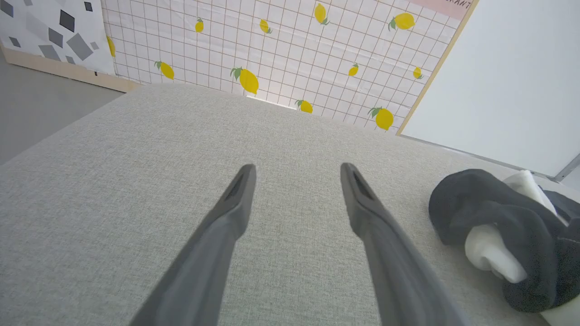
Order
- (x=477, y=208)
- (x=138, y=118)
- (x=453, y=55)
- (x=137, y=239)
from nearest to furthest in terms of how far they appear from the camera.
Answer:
(x=137, y=239)
(x=477, y=208)
(x=138, y=118)
(x=453, y=55)

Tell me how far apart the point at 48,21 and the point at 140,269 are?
1.24 metres

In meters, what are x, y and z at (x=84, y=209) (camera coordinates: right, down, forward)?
(-0.172, 0.047, 0.181)

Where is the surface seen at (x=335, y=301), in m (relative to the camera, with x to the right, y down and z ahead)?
(0.035, 0.112, 0.167)

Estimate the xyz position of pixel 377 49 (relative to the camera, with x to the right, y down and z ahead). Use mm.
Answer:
(322, -382, 799)

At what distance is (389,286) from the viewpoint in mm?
66

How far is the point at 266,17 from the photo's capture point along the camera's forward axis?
77.3 centimetres

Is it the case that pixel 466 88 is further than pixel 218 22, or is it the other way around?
pixel 466 88

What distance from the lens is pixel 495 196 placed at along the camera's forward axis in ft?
0.67

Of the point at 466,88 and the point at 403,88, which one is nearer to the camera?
the point at 403,88

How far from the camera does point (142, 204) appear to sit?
7.74 inches

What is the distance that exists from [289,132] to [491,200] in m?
0.25

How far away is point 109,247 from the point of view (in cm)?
16.2

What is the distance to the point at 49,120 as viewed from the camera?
768mm

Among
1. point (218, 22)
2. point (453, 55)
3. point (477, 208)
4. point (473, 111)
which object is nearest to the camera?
point (477, 208)

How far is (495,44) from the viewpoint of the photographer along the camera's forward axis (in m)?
0.90

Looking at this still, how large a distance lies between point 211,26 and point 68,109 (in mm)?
649

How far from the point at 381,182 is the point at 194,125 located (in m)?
0.27

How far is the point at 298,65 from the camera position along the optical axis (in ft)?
2.81

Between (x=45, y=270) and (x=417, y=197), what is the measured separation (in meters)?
0.36

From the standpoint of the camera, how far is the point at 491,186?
0.21 metres

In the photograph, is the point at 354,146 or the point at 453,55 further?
the point at 453,55

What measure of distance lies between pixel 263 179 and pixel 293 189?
3.5cm
